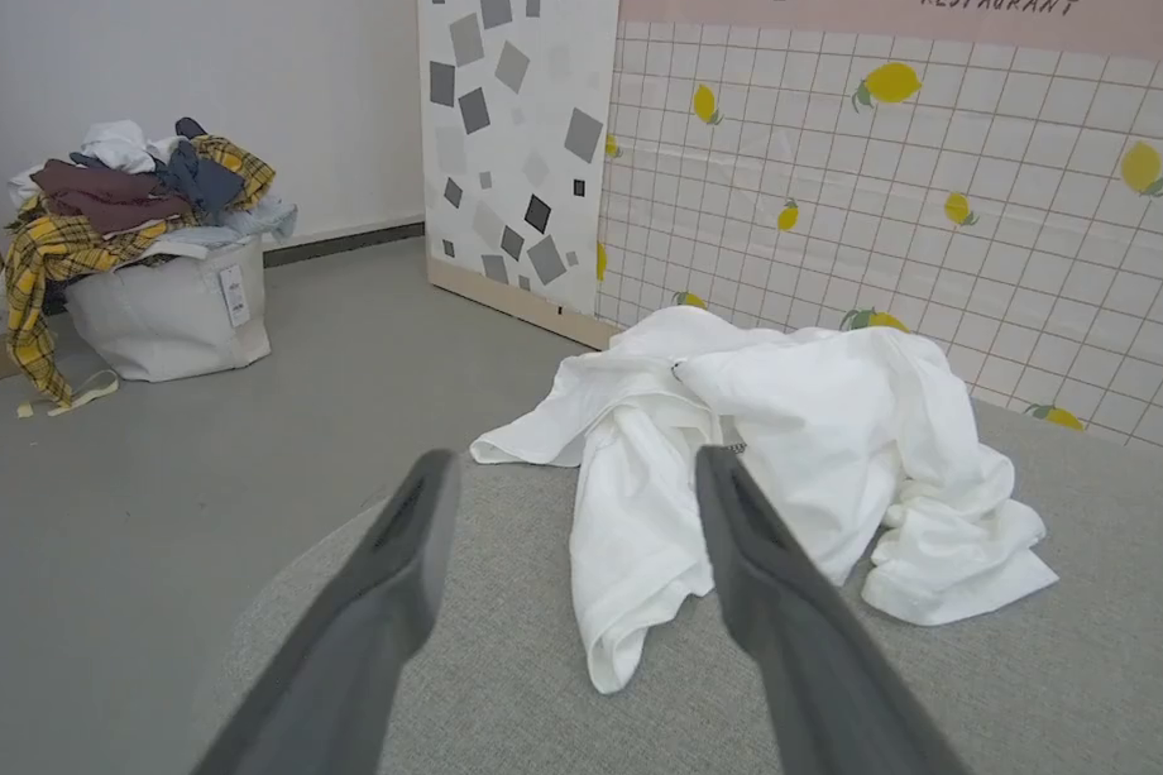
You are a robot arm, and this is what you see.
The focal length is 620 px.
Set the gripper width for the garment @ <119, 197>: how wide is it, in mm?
~107 mm
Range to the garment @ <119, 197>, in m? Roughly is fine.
~1.02 m
